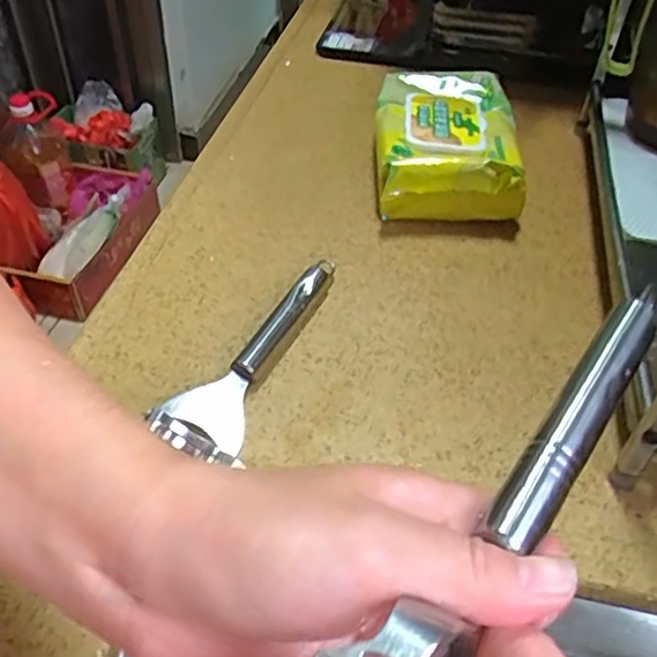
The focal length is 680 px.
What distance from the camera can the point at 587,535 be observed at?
0.347 m

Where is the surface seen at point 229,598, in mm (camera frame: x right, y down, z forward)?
(-22, 61, 155)

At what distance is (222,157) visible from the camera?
0.591 m

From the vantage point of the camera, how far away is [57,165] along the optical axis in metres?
1.698

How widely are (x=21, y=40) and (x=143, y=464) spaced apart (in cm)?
188.0

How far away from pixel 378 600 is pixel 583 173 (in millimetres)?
531

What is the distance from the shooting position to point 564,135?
64.1cm

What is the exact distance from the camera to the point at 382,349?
1.427ft

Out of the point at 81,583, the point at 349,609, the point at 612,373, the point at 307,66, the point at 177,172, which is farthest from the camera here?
the point at 177,172

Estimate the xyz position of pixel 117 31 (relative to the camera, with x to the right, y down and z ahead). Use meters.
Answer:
(-0.563, -0.791, 1.814)

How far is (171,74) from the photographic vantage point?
72.96 inches

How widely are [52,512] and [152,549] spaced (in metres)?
0.036

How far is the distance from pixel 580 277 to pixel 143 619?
1.316 ft

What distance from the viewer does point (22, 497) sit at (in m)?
0.185

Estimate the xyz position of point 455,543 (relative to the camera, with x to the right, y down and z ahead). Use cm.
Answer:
(3.0, 5.1, 16.3)

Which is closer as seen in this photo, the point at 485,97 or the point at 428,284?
the point at 428,284

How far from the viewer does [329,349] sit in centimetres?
43.2

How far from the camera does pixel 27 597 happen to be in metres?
0.316

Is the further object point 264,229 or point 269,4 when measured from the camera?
point 269,4

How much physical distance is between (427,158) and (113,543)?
0.403 metres

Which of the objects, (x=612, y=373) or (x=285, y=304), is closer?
(x=612, y=373)

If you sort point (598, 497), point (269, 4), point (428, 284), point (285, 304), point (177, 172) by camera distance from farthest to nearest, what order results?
point (269, 4) > point (177, 172) > point (428, 284) > point (285, 304) > point (598, 497)

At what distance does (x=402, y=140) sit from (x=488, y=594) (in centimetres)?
41.9
